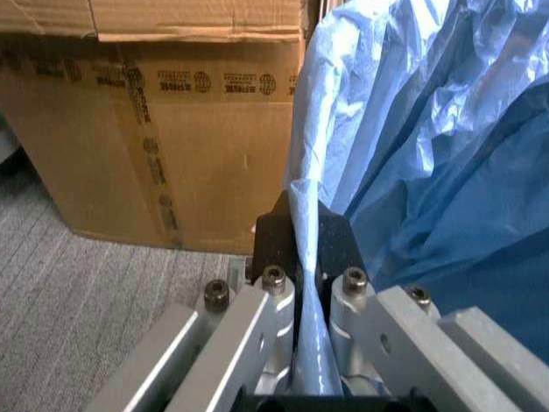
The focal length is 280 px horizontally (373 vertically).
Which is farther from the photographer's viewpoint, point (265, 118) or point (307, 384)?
point (265, 118)

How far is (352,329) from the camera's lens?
0.092 m

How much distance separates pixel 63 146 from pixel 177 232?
0.236 meters

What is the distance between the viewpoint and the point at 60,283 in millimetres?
589

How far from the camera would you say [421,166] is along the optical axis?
0.654ft

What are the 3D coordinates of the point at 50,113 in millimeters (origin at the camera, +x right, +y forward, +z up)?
(-382, 480, 118)

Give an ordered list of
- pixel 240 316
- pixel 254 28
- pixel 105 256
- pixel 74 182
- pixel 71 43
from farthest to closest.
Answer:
1. pixel 105 256
2. pixel 74 182
3. pixel 71 43
4. pixel 254 28
5. pixel 240 316

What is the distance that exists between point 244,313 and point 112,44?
0.436 m

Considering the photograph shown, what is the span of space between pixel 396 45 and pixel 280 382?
14.8 centimetres

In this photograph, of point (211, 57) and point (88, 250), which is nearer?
point (211, 57)

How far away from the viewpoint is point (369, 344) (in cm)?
8.5

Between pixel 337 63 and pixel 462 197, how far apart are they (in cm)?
15.3

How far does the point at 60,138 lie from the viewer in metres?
0.508

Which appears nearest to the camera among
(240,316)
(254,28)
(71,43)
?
(240,316)

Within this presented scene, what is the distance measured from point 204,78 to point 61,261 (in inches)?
18.73

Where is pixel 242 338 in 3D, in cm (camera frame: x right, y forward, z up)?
(-0.8, 7.2, -2.5)

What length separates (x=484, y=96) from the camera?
7.05 inches

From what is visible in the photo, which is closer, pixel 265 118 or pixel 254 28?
pixel 254 28

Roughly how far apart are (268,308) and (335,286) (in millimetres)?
25

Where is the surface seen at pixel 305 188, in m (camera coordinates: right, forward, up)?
(0.012, 0.111, 0.005)

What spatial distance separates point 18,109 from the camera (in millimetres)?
487

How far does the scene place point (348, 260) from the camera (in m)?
0.104

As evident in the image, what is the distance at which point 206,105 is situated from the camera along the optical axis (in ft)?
1.468
